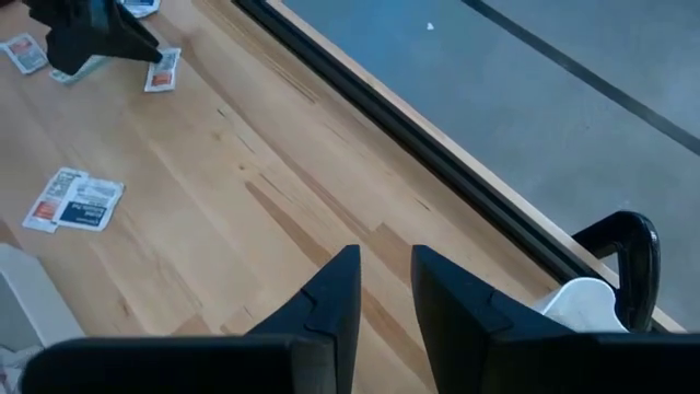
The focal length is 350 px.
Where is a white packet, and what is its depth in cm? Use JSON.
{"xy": [39, 222], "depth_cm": 31.7}
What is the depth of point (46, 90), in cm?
38.0
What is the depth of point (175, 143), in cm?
35.6
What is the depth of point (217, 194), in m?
0.33
